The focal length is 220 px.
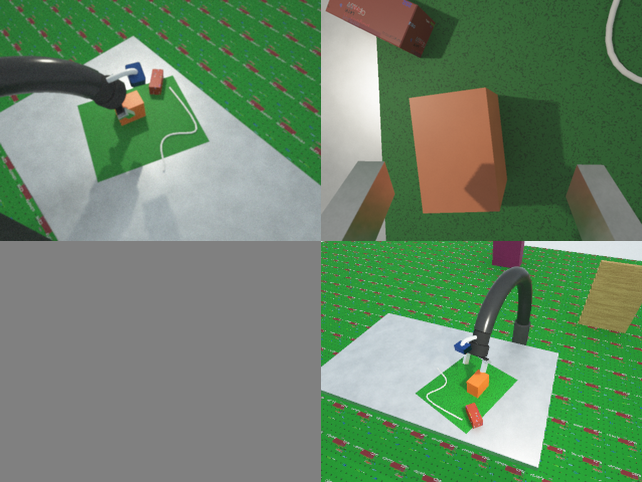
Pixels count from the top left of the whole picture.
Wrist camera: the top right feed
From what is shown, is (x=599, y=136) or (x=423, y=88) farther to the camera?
(x=423, y=88)

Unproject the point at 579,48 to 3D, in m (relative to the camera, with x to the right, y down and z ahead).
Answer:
(0.084, -0.063, 0.187)

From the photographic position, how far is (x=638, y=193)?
0.601 ft

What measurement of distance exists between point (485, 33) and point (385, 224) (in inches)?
8.71

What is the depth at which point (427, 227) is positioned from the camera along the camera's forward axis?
0.222 meters

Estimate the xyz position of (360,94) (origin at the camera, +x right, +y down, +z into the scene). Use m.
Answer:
(-0.128, -0.028, 0.230)

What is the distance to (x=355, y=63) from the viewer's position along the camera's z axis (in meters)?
0.230

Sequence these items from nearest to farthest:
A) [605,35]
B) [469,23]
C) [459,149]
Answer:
[459,149]
[605,35]
[469,23]

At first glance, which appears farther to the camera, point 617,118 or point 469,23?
point 469,23

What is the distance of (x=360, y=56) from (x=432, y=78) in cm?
8.4

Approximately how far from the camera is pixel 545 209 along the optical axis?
19.9 centimetres

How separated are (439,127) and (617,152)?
0.151 m

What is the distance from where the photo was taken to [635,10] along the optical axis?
0.177 meters

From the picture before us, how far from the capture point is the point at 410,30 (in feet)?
0.593

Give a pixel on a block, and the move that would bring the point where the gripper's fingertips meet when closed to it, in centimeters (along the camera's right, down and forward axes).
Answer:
[459, 151], offset (-1.4, -0.6, 4.2)

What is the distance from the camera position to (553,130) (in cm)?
19.4

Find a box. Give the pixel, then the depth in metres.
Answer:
(387, 21), 0.179 metres

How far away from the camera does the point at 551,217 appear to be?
19.8 cm

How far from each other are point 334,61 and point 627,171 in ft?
1.007
